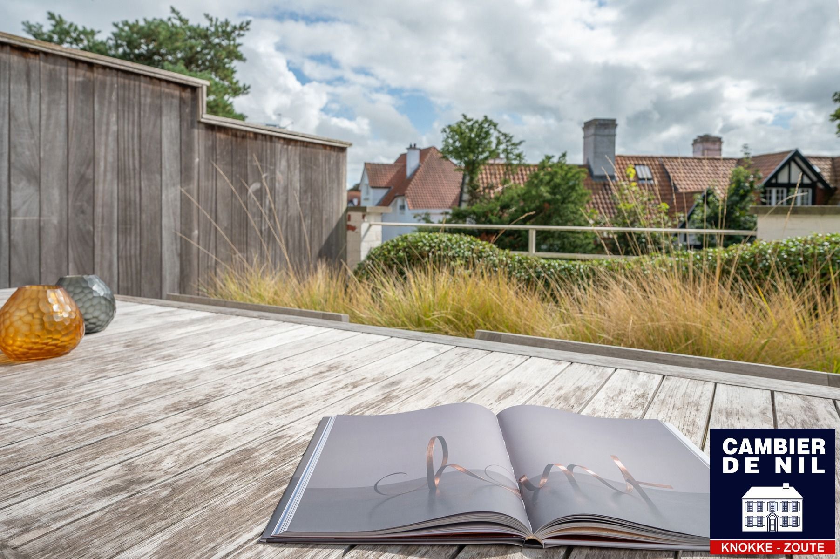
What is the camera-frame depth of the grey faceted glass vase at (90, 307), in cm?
145.2
